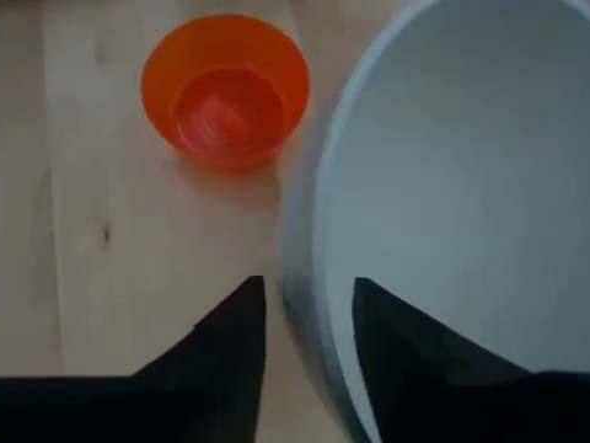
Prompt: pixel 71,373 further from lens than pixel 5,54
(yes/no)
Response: No.

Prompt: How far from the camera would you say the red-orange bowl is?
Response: 32.6cm.

